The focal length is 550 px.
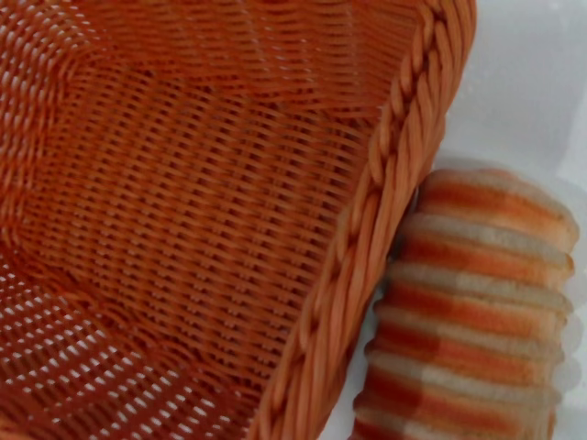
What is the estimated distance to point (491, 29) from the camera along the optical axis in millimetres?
319

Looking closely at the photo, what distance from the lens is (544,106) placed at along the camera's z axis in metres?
0.301

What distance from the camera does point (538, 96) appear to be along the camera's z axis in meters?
0.304

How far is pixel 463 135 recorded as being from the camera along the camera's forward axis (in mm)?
315

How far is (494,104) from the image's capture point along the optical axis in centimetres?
31.4

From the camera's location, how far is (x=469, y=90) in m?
0.320

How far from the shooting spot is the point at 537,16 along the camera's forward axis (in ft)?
1.016

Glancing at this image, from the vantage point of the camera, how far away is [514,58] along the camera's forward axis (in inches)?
12.30
